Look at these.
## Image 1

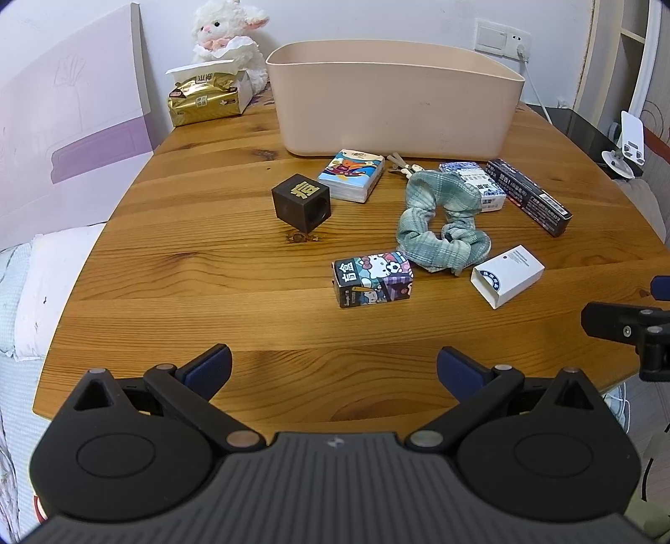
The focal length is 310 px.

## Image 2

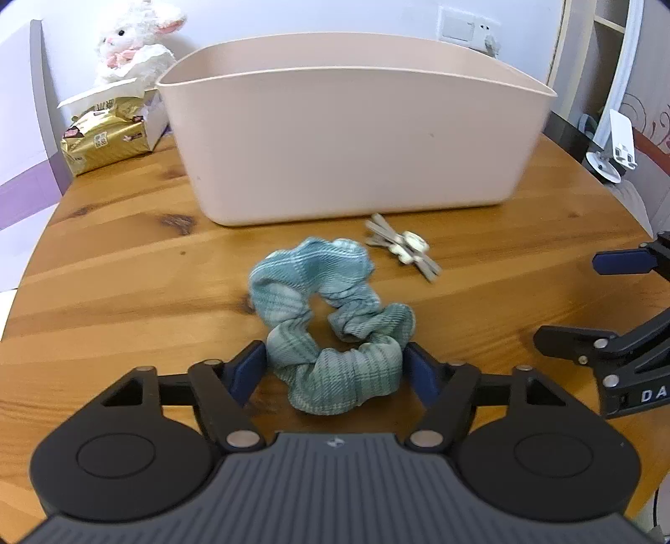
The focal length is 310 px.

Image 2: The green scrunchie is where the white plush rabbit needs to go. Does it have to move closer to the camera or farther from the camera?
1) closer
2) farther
1) closer
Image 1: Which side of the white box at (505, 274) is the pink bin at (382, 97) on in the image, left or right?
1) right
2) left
2) left
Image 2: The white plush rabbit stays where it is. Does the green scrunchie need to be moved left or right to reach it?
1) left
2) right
1) left
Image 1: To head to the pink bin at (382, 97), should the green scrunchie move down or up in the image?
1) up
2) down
1) up
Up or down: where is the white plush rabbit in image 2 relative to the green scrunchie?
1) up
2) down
1) up
